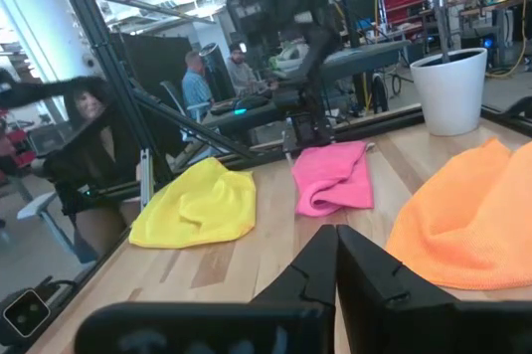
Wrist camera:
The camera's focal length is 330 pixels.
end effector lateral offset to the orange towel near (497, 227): Right by 17.0 centimeters
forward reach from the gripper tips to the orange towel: 17.0 centimeters
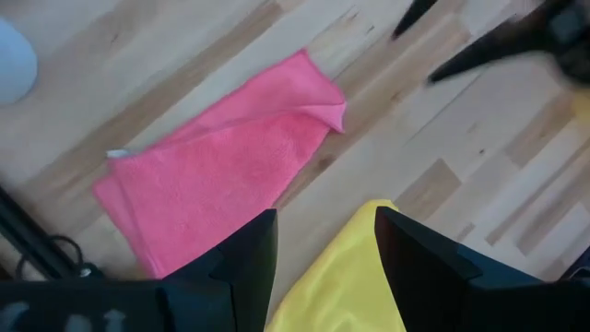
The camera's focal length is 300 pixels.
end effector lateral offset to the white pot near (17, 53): Left by 29.7 centimeters
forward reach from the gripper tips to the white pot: 22.6 centimeters
